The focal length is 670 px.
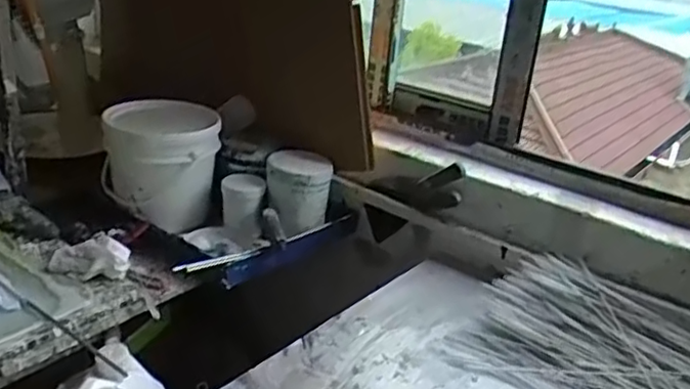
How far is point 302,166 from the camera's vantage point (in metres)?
1.09

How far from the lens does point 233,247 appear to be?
3.569 feet

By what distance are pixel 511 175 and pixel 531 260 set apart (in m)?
0.14

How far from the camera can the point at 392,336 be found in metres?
0.90

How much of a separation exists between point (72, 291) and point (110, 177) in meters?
0.25

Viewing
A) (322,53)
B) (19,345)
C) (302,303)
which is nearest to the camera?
(19,345)

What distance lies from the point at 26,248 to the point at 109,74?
56.5 centimetres

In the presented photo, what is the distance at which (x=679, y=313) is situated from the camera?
0.88 metres

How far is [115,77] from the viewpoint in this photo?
1.47m

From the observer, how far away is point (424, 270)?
1036 millimetres

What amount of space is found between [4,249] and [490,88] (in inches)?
30.91

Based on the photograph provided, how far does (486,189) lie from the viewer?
39.84 inches

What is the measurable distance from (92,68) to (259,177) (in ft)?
1.97

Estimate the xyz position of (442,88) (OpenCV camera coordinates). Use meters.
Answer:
(0.171, -0.185, 1.172)

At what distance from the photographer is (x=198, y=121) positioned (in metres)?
1.12

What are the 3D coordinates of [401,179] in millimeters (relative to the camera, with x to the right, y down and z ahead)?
(94, -24, 1108)

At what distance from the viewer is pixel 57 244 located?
1037 mm

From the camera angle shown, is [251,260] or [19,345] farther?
[251,260]

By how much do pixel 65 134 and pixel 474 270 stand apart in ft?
2.78

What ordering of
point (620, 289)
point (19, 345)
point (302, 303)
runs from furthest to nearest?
point (302, 303) → point (620, 289) → point (19, 345)

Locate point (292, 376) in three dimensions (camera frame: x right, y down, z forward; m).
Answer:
(-0.063, 0.219, 0.809)

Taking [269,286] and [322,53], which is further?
[269,286]

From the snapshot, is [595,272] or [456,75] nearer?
[595,272]
